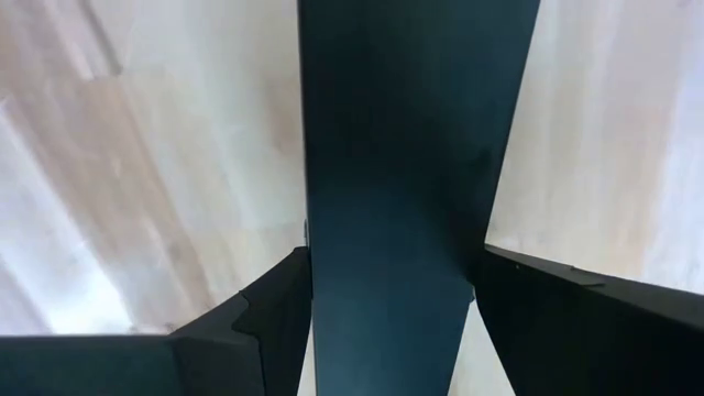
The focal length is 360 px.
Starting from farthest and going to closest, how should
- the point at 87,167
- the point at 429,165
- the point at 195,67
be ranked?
the point at 87,167, the point at 195,67, the point at 429,165

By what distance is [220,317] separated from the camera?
62 mm

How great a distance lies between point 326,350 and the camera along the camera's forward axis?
110 millimetres

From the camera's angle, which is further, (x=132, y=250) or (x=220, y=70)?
(x=132, y=250)

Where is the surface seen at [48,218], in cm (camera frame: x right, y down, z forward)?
(-14.5, 0.8, 16.8)

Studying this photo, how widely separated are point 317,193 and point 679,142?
0.484 ft

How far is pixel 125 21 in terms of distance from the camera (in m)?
0.129

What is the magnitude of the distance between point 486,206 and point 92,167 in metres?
0.163

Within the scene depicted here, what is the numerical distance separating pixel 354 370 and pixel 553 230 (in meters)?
0.108

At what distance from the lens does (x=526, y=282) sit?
3.11 inches

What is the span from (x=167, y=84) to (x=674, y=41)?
18.6 cm

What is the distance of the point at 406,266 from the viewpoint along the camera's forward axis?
9.8cm

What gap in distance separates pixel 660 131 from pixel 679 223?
47 mm

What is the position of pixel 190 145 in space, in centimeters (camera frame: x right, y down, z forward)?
(-6.8, -2.3, 14.9)

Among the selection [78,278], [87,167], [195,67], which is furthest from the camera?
[78,278]

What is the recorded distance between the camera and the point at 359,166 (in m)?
0.086

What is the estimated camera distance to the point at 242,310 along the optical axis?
0.065 meters

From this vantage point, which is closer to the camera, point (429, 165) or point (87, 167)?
point (429, 165)

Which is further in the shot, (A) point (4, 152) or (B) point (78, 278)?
(B) point (78, 278)

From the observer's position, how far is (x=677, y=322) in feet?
0.162

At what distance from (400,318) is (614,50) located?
0.395 feet

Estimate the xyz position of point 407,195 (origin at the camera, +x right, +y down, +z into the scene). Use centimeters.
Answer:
(1.3, -0.1, 8.9)

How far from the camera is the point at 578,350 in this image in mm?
66
